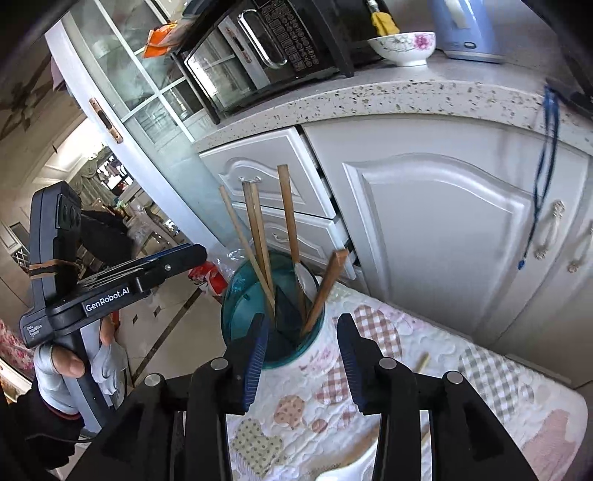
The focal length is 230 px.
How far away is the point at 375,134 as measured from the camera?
267 mm

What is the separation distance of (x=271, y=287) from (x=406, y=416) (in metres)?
0.222

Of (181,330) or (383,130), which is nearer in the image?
(383,130)

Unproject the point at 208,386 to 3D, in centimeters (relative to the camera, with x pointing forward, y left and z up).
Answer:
(6.4, 3.0, -4.1)

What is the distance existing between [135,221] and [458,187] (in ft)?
6.752

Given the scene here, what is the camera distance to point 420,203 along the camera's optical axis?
12.38 inches

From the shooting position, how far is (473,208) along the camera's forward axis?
245mm

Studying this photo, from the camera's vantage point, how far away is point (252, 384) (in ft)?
0.249

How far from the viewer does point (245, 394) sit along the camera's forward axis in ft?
0.218

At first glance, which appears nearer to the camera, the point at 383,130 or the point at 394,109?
the point at 394,109

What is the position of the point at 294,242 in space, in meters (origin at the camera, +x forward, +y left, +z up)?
(0.219, 0.004, 0.020)

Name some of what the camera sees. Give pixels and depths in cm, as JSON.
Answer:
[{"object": "quilted cloth", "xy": [333, 425], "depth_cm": 22.8}, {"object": "spoon", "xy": [304, 279], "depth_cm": 20.5}]

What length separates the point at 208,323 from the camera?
46.67 inches

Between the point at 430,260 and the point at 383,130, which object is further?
the point at 430,260

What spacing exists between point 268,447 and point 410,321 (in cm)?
26.0

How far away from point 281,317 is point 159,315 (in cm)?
160.6

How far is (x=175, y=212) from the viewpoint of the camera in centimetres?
67.4

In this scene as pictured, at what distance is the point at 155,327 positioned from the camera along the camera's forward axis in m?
1.382
